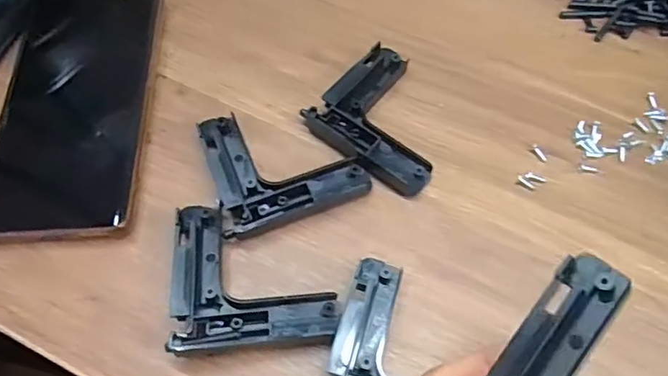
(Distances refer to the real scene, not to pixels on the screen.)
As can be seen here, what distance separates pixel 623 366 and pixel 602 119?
0.139 metres

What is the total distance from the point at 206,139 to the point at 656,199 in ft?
0.812

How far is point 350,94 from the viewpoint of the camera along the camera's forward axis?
1.033ft

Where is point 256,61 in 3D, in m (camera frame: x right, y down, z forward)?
(-0.047, -0.077, 0.341)

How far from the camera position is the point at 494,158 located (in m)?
0.306

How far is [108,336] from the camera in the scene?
26.2cm

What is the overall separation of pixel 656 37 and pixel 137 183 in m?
0.333

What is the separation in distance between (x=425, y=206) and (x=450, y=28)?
128mm

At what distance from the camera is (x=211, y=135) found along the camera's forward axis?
0.990 feet

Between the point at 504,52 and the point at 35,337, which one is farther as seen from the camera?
the point at 504,52

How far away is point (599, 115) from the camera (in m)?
0.317

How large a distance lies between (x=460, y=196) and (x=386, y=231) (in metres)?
0.046

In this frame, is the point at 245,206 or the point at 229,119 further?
the point at 229,119

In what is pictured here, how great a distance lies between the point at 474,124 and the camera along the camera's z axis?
1.043 ft

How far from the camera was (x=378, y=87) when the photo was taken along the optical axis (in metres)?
0.323

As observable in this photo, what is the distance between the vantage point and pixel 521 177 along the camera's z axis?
0.297 meters

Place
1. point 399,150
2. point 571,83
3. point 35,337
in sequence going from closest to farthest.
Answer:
point 35,337 → point 399,150 → point 571,83

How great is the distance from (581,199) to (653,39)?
0.460 ft

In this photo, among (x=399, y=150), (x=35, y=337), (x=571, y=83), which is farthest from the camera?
(x=571, y=83)

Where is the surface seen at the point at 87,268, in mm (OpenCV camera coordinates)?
(-118, 38, 276)

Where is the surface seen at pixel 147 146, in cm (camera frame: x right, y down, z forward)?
(-10.0, -2.3, 30.7)

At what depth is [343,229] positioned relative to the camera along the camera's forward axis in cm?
28.7

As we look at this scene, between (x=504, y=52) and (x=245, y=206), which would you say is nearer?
(x=245, y=206)
